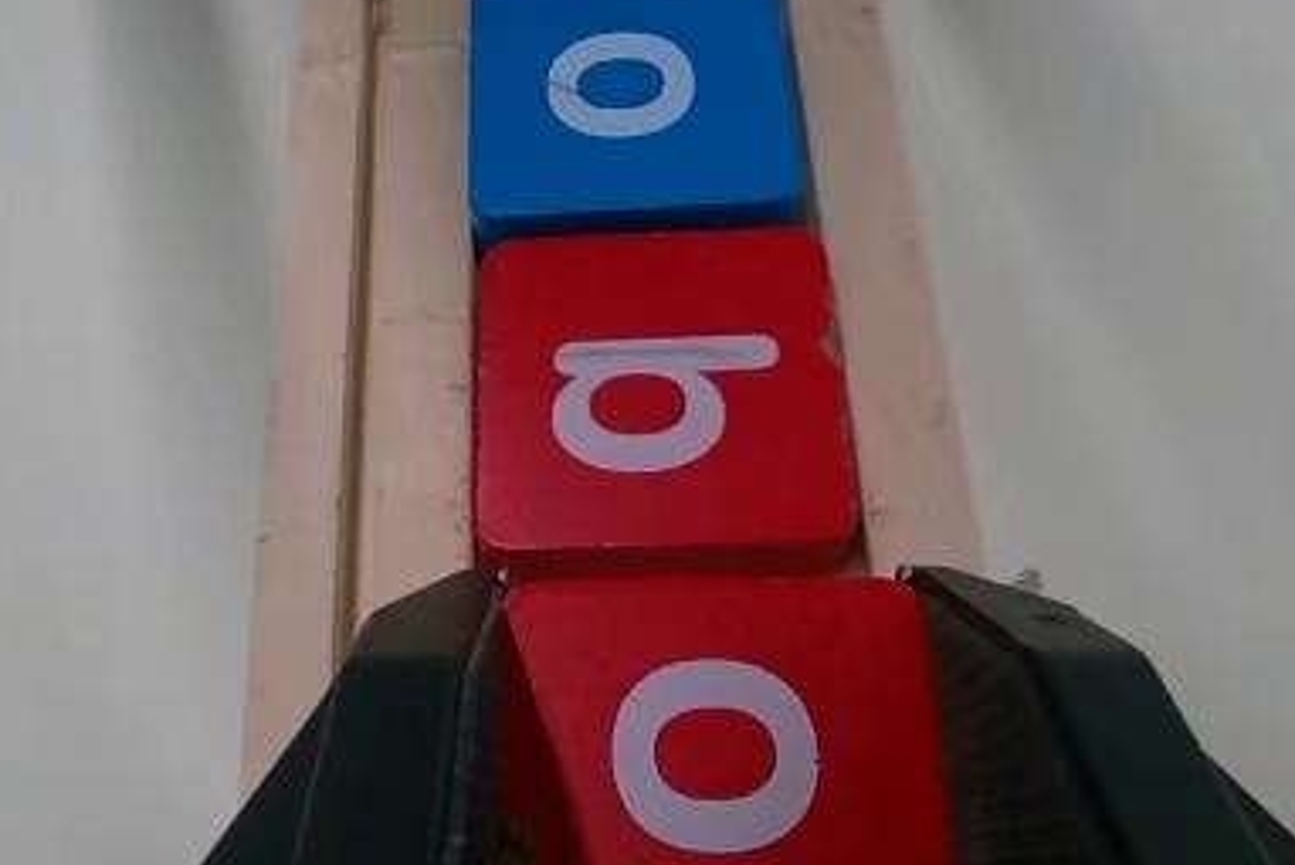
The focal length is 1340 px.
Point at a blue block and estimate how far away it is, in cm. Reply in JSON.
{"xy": [632, 89], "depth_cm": 12.7}
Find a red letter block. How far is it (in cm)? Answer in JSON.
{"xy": [720, 768], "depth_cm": 9.2}
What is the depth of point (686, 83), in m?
0.127
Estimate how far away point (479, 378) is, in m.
0.116
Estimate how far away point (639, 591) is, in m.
0.095
